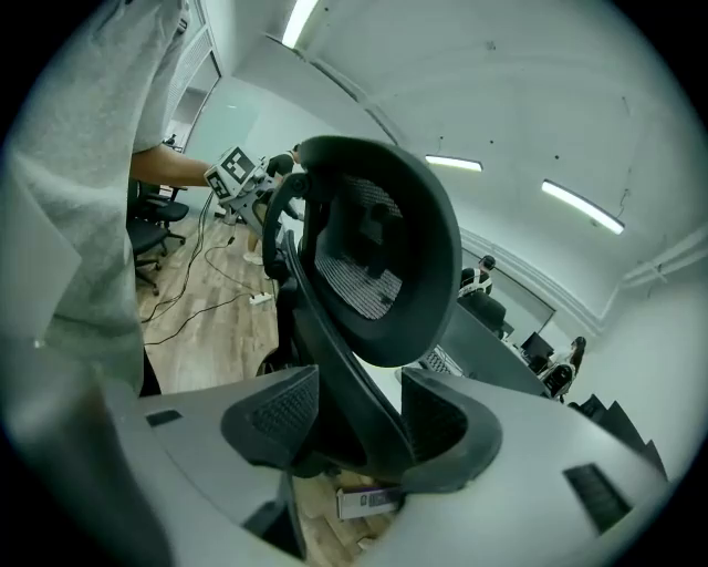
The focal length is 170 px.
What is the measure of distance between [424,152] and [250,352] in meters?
4.986

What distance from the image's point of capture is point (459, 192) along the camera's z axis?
11.352 ft

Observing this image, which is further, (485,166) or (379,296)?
(485,166)

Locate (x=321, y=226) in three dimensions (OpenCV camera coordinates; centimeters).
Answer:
(-4.0, -6.7, 18.8)

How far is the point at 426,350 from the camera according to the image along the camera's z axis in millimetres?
129

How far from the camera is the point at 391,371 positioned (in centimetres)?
54.7

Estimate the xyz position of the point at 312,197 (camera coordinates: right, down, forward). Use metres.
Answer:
(-0.044, -0.090, 0.159)

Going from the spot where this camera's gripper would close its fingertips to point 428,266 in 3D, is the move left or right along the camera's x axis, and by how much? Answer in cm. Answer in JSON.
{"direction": "right", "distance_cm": 6.1}

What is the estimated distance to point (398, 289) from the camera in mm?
138

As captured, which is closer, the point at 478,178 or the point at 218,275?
the point at 218,275

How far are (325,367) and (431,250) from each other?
131mm

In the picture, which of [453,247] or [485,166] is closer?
[453,247]

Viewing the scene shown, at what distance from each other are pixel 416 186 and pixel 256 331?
1.517 m

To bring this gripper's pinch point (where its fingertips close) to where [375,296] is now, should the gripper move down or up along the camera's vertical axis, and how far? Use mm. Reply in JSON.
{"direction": "up", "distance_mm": 42}

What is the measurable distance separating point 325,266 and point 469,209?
446.9 cm

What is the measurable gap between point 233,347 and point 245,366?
176mm

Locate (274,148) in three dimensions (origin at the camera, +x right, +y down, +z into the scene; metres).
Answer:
(-1.554, -2.616, 2.532)

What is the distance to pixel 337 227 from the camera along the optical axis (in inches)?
6.94

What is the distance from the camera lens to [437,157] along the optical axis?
2.490 meters

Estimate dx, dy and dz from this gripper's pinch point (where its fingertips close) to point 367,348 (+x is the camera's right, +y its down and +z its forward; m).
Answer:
(0.018, 0.005, 0.040)

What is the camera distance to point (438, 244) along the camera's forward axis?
4.25 inches

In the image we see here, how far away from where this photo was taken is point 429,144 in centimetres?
294.9

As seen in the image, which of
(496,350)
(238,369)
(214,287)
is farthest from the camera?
(214,287)

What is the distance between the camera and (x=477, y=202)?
3114 mm

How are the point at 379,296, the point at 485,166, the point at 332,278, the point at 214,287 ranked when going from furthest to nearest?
the point at 485,166 > the point at 214,287 > the point at 332,278 > the point at 379,296

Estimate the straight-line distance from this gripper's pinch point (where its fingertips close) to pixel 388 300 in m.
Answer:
0.065

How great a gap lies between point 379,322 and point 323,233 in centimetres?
12.2
